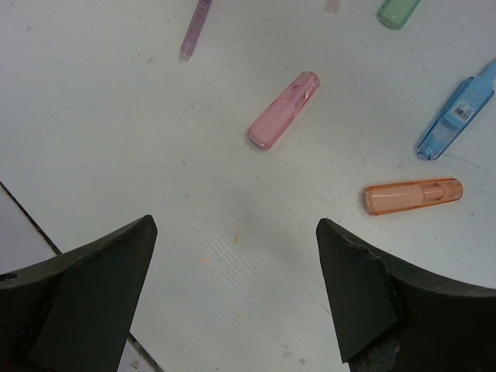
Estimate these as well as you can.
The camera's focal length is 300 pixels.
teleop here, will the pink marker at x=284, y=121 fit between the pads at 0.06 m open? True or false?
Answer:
true
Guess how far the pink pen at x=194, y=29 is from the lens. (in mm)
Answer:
Looks like 298 mm.
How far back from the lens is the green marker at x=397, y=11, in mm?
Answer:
Its depth is about 276 mm.
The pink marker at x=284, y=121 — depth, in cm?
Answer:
That's 28.2 cm.
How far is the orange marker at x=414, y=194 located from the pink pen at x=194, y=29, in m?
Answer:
Close to 0.260 m.
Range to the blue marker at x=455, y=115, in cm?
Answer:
That's 26.6 cm.
